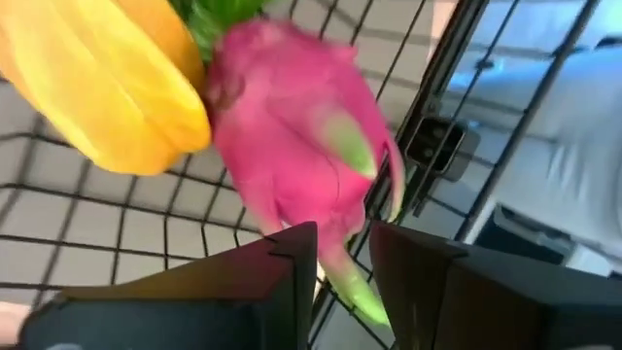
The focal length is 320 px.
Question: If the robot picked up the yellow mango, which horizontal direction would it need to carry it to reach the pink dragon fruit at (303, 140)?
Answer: right

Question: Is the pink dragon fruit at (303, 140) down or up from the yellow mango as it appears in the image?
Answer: down

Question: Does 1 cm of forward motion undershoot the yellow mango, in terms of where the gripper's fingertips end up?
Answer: Yes

